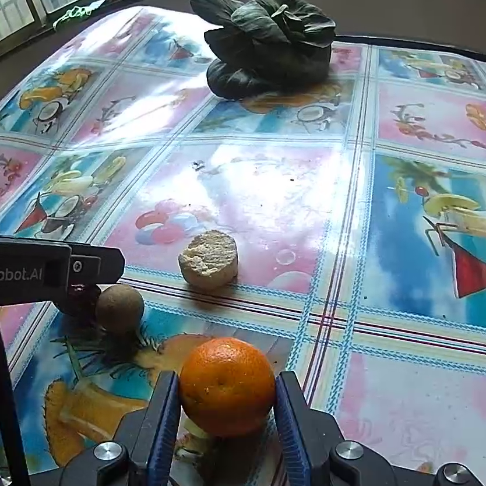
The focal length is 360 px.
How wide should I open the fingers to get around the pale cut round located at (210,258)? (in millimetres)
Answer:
28 mm
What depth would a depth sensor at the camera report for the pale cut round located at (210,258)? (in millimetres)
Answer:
166 mm
